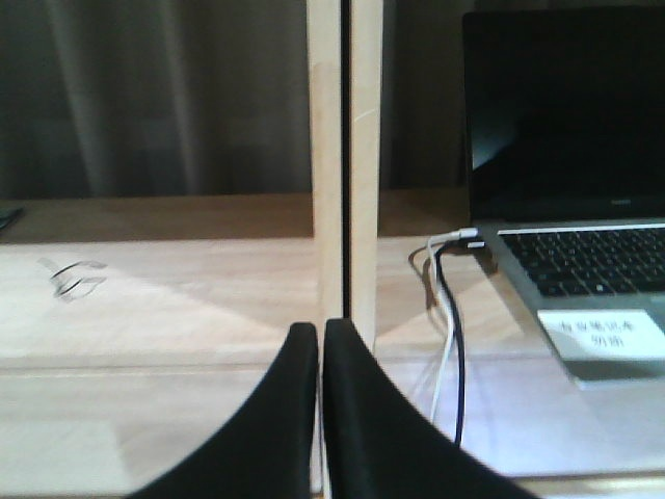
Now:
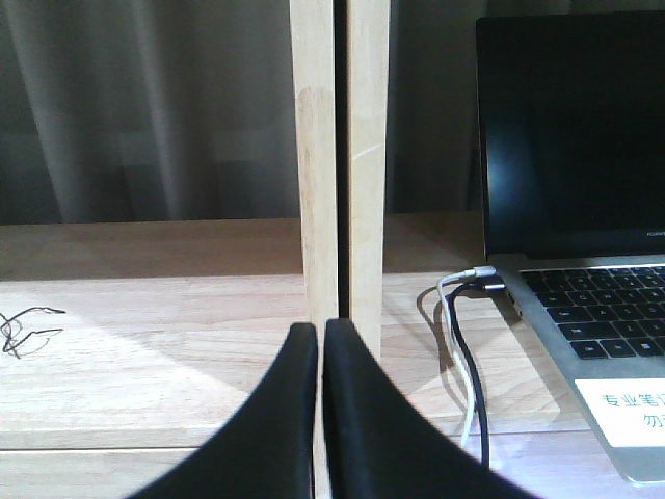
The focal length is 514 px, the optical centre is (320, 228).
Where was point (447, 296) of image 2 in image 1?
[435, 254]
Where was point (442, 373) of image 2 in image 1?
[427, 310]
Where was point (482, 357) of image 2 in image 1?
[462, 298]
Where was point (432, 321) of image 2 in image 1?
[421, 273]
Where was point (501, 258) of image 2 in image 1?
[483, 222]
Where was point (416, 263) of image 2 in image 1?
[409, 229]
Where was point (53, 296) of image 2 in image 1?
[94, 255]
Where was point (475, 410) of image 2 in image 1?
[454, 337]
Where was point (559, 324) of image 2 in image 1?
[528, 272]
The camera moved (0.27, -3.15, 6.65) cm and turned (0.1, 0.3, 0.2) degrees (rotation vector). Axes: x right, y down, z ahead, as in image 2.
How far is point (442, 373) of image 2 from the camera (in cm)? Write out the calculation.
Same point in image 1: (427, 310)
Lens distortion: small
Without the rotation = (427, 310) rotated by (-0.1, -0.3, -0.2) degrees = (425, 310)
Shift in y = 310 - 373 = -63 px
Pixels from centre = 310 - 228 = 82 px
Depth = (focal length · move down - pixels from centre · move ahead) / shift = (514 · (-3.15) - 82 · 6.65) / (-63) = (-1619.1 - 545.3) / (-63) = -2164.4 / (-63) = 34.4 cm
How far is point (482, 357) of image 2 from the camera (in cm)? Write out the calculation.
Same point in image 1: (462, 298)
Lens distortion: small
Without the rotation = (462, 298) rotated by (-0.1, -0.3, -0.2) degrees = (459, 298)
Shift in y = 298 - 357 = -59 px
Pixels from centre = 298 - 228 = 70 px
Depth = (focal length · move down - pixels from centre · move ahead) / shift = (514 · (-3.15) - 70 · 6.65) / (-59) = (-1619.1 - 465.5) / (-59) = -2084.6 / (-59) = 35.3 cm
